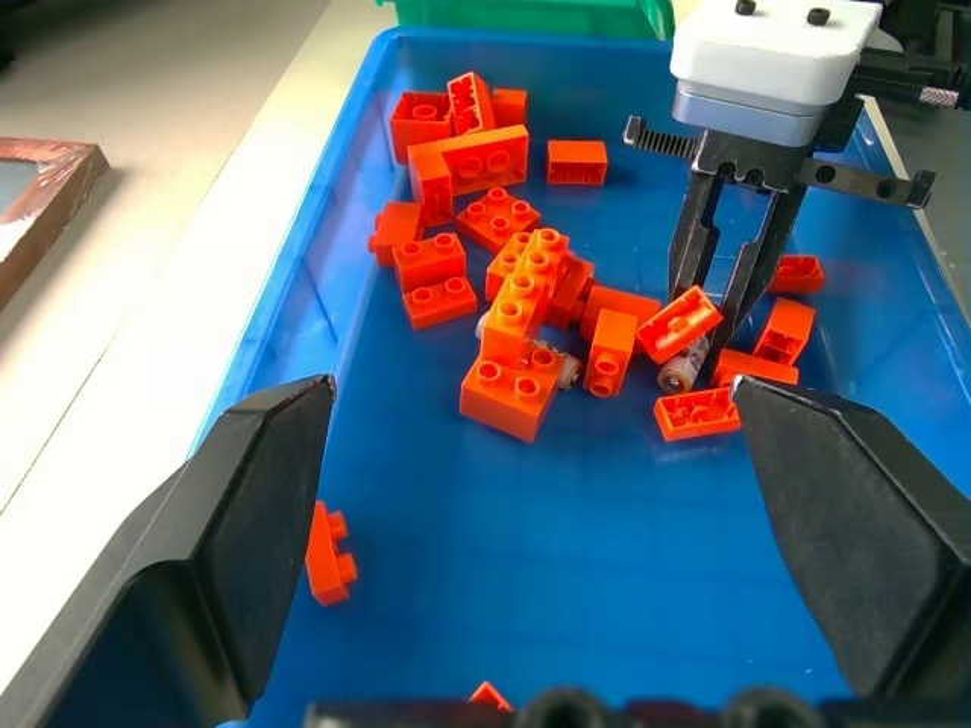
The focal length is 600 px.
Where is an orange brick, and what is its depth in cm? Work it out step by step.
Pixel: (615, 334)
Opposite edges: (601, 397), (620, 312)
Apparent size = √((620 - 601)² + (397 - 312)²) = 87 px
True size ≈ 3.4 cm
Distance = focal length · true size / apparent size = 600 · 3.4 / 87 = 23.4 cm
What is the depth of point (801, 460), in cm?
8.3
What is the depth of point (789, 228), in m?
0.21
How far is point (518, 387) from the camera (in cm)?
20.9
